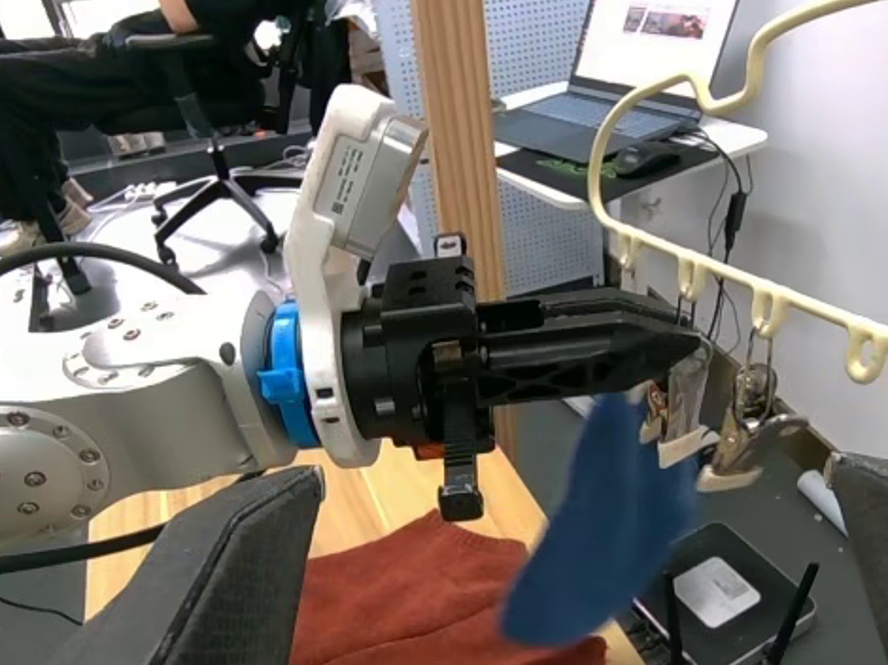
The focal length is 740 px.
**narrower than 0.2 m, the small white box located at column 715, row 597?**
Yes

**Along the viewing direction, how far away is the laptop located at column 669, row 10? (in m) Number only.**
1.194

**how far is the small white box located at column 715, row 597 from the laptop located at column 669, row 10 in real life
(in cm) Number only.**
93.9

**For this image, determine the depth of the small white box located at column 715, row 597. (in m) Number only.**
1.123

